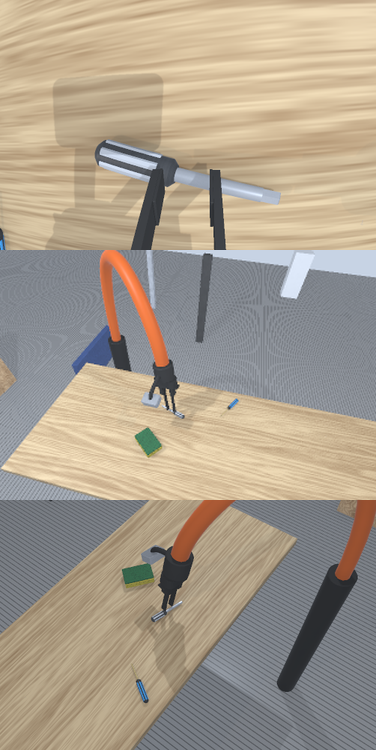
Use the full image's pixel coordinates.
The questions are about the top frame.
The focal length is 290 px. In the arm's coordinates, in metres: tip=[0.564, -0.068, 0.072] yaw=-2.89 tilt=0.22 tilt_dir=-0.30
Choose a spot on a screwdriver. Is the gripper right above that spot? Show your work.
Screwdriver: pixel (149, 160)
Going straight down, the gripper lands at: (195, 164)
Offset right in the picture ≈ -0.023 m
Offset up in the picture ≈ 0.006 m
Picture right, in the arm's axes = (cos(yaw), sin(yaw)) = (cos(-2.89), sin(-2.89)) = (-0.969, -0.249)
Picture up, in the arm's axes = (-sin(yaw), cos(yaw)) = (0.249, -0.969)
Move = offset right × picture right + offset up × picture up = -0.023 × (-0.969, -0.249) + 0.006 × (0.249, -0.969) = (0.024, 0.000) m
Goal = tip + move = (0.564, -0.068) + (0.024, 0.000) = (0.588, -0.068) m
Distance to move = √(0.024² + 0.000²) = 0.024 m
Lined up (within 0.02 m)? 0.024 ≥ 0.02, so no
